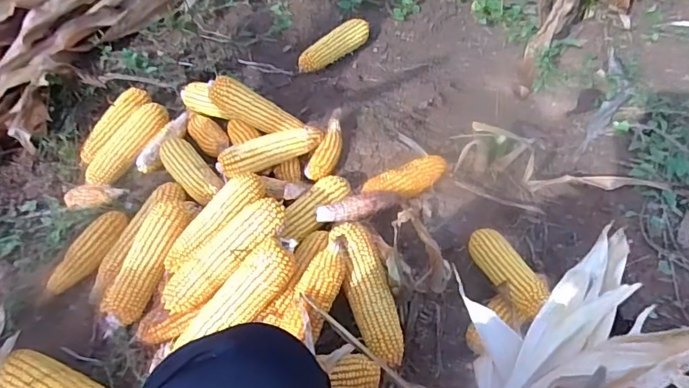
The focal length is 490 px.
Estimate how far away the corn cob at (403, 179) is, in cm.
87.1
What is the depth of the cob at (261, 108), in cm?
93.7
